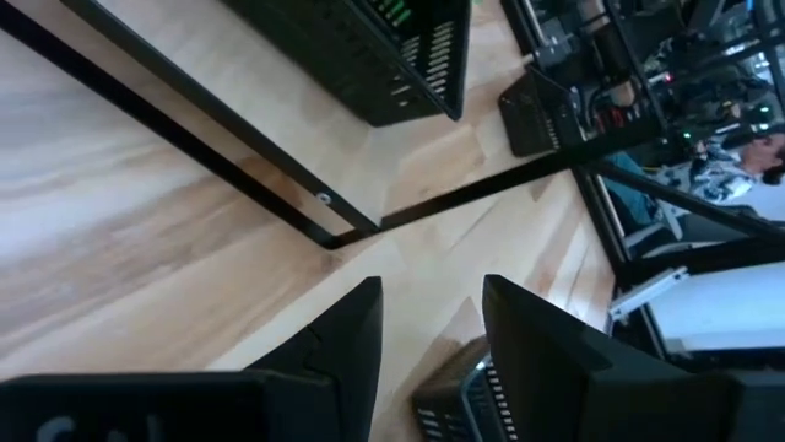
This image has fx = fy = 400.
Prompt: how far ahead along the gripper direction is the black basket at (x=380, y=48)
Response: 109 millimeters

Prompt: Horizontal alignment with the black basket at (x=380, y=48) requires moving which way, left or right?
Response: Left

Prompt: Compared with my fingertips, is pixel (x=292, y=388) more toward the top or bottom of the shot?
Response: Bottom

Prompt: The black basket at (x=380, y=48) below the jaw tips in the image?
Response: No

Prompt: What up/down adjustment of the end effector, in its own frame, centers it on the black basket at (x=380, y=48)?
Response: Up by 70 millimeters

